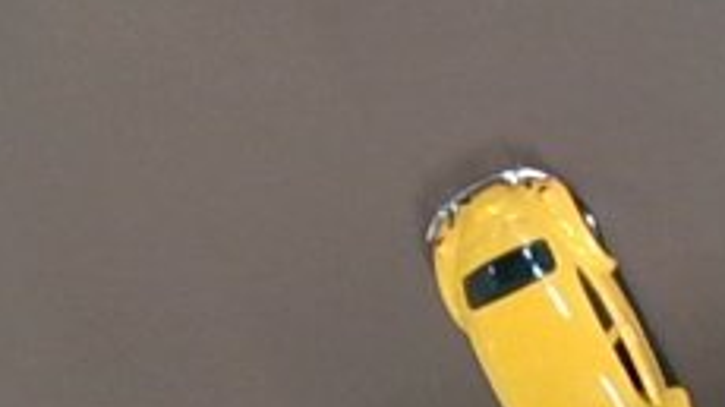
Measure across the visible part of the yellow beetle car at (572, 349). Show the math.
Physical span ≈ 4.5 cm
Endpoints: (495, 391), (637, 315)
Apparent span = √((637 - 495)² + (391 - 315)²) = 161 px
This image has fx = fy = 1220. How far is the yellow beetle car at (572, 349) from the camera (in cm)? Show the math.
Distance from the camera = focal length · physical span / apparent span = 1220 · 4.5 / 161 = 34.1 cm
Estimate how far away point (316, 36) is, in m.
0.352
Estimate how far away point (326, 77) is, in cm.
35.4
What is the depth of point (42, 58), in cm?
37.2
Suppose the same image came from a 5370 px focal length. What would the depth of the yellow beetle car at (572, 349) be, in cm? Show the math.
Distance from the camera = focal length · physical span / apparent span = 5370 · 4.5 / 161 = 150.1 cm
